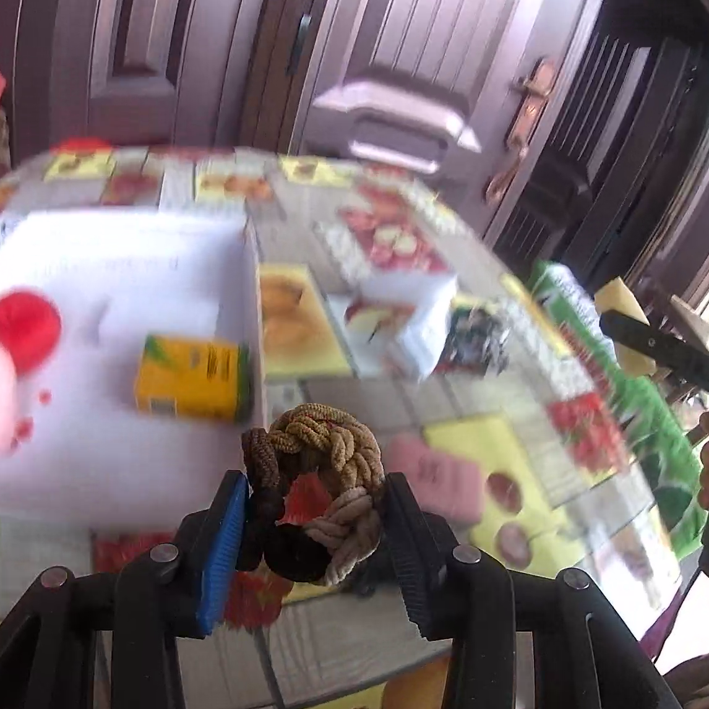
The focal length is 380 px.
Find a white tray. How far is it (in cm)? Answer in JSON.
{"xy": [169, 248], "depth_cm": 36.0}
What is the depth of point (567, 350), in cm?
42.6
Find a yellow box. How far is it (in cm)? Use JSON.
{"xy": [194, 378], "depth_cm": 23.4}
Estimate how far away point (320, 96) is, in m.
0.723
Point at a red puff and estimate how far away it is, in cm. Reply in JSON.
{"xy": [21, 325], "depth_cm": 20.3}
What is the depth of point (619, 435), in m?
0.355
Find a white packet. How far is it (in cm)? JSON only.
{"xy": [417, 322], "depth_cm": 32.3}
